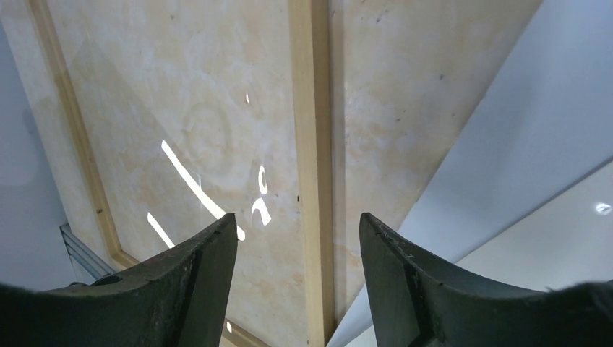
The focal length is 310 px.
Query: What is the depth value of the spot at (x=396, y=32)?
Result: 0.148m
Query: What is the depth value of the pane at pixel (x=188, y=181)?
Result: 0.302m
Query: What is the depth value of the spot at (x=544, y=33)?
Result: 0.117m
Query: What is the depth value of the spot at (x=405, y=163)?
Result: 0.167m
Query: What is the depth value of the spot at (x=407, y=55)?
Result: 0.149m
Query: What is the depth value of the spot at (x=207, y=150)?
Result: 0.269m
Query: Give the 3D distance separating the pane at pixel (x=188, y=181) and the spot at (x=506, y=88).
Result: 0.267m
